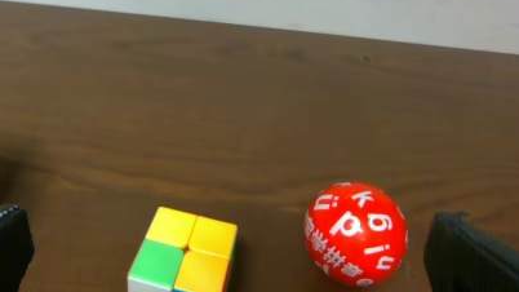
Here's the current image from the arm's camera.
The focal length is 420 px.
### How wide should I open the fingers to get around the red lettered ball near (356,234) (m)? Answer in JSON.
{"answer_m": 0.059}

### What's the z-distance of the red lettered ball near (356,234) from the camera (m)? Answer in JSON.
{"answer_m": 0.241}

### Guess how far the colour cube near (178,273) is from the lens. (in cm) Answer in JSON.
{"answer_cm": 21.4}

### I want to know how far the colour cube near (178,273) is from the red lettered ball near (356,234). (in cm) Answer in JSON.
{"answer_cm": 10.4}

